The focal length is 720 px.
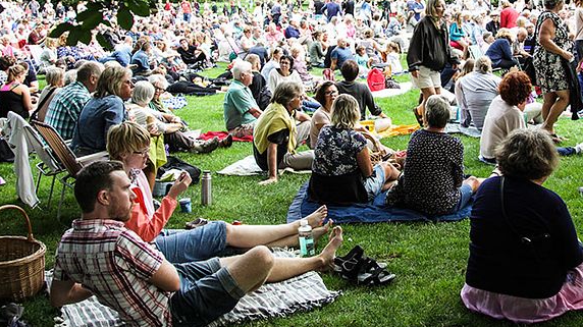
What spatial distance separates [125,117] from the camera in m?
6.54

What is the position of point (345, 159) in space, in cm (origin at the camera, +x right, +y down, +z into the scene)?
(46, -4, 629)

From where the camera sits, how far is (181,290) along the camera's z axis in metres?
4.02

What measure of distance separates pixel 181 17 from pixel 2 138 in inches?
861

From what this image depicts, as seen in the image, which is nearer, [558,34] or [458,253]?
[458,253]

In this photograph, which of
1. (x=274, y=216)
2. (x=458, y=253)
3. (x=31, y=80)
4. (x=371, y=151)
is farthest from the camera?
(x=31, y=80)

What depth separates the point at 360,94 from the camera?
9.46 meters

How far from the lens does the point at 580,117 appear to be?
1042cm

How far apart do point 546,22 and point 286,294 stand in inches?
206

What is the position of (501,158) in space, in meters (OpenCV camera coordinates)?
(1.19, -0.03, 4.12)

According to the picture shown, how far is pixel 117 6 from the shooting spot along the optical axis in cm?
336

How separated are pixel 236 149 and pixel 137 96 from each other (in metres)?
1.81

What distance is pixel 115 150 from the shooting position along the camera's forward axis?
5.10 m

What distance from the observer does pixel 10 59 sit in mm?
10462

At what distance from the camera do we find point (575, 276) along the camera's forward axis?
13.9 ft

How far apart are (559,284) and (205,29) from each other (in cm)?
2088

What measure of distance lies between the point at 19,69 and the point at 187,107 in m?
3.59

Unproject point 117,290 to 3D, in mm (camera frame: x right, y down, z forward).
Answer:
(-884, 648, 3682)

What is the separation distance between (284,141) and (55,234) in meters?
2.67

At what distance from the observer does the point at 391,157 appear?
25.4 feet

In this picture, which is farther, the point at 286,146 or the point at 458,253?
the point at 286,146

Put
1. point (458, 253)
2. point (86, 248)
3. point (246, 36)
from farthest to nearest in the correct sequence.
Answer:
point (246, 36), point (458, 253), point (86, 248)

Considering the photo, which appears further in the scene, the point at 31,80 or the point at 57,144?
the point at 31,80
